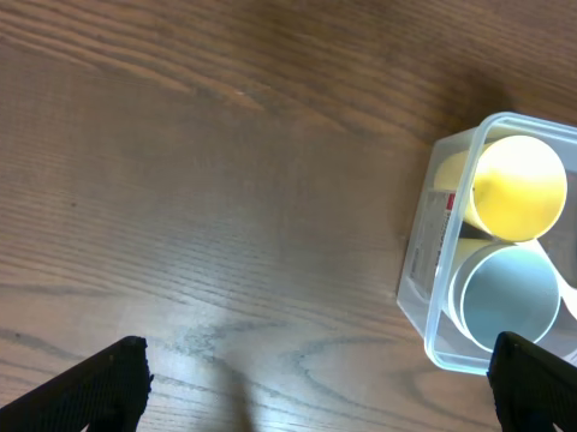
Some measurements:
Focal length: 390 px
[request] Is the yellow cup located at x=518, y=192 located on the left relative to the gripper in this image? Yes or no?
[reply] No.
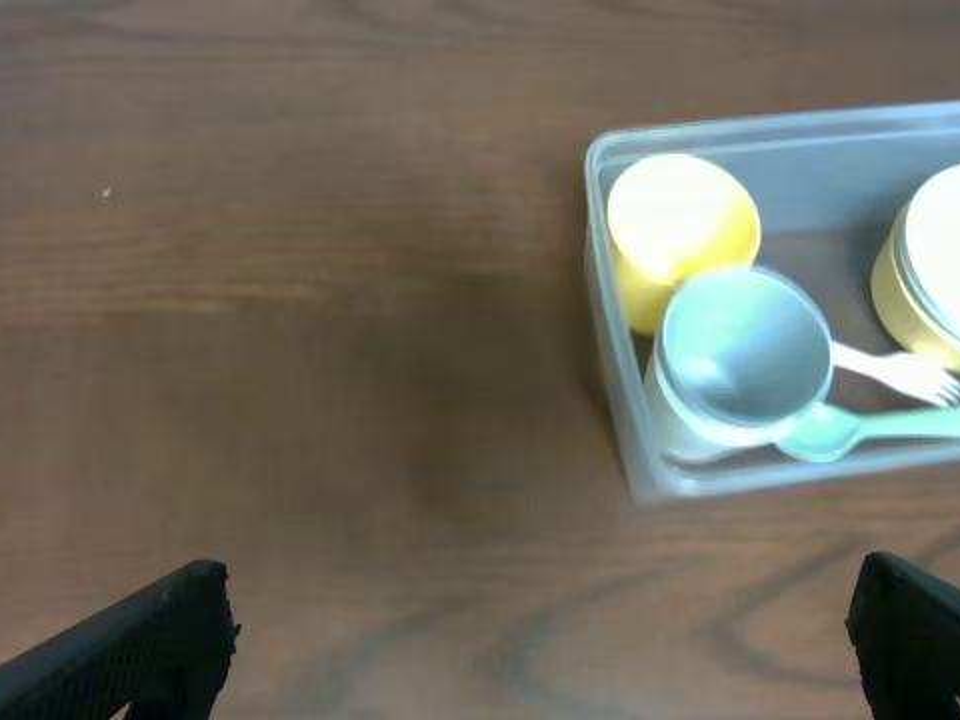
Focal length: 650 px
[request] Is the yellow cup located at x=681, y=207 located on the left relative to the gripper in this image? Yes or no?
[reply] No.
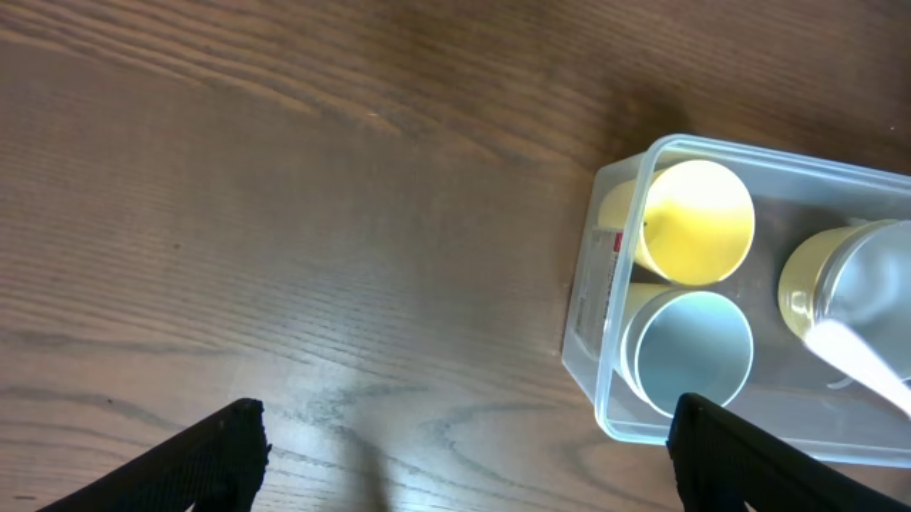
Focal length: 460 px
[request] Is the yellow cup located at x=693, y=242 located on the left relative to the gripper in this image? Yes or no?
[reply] No.
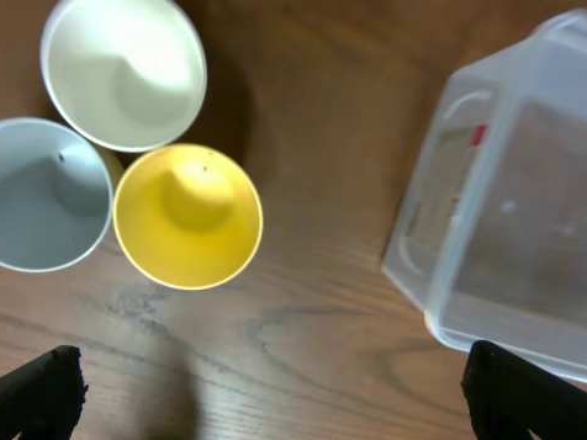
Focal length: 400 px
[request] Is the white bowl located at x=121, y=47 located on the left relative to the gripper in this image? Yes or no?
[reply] Yes.
